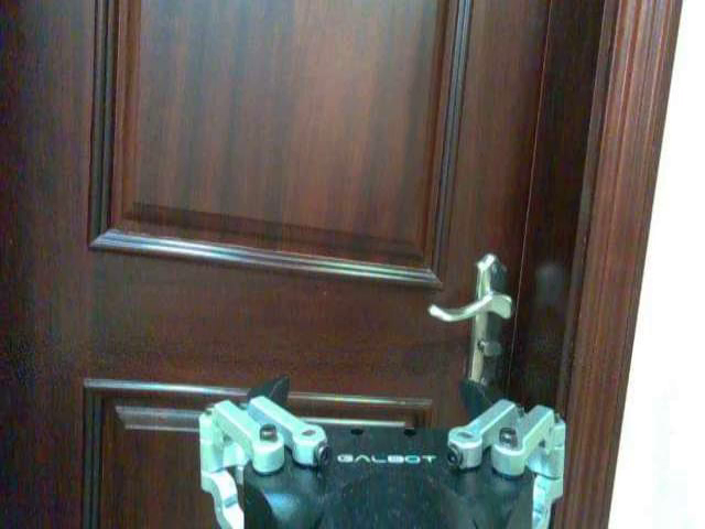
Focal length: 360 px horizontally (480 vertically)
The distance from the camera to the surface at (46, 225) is 415 mm.
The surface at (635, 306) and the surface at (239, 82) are 511 mm apart.
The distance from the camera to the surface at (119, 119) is 420 mm.
